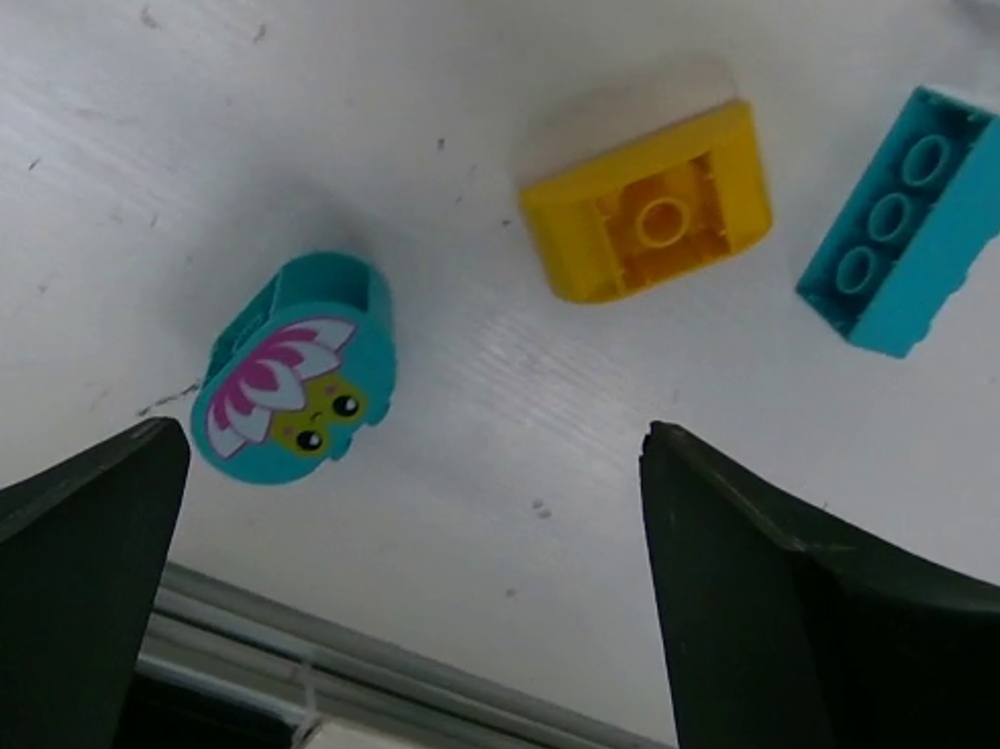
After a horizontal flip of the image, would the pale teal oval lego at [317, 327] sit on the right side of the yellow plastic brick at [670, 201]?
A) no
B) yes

B) yes

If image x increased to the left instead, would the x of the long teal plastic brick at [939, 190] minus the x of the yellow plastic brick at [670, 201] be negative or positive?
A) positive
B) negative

B) negative

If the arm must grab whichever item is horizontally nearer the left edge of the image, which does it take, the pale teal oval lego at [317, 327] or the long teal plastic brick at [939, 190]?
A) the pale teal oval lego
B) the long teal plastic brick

A) the pale teal oval lego

